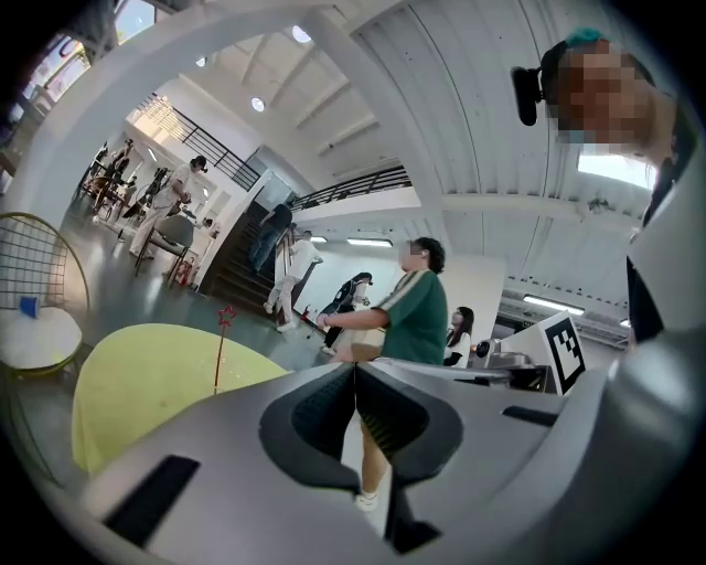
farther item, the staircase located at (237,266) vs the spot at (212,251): staircase located at (237,266)
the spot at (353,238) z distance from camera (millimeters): 3555
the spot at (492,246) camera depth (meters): 2.101
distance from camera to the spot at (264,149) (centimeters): 509.7
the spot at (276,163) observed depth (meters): 5.768
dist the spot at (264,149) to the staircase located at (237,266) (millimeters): 5660
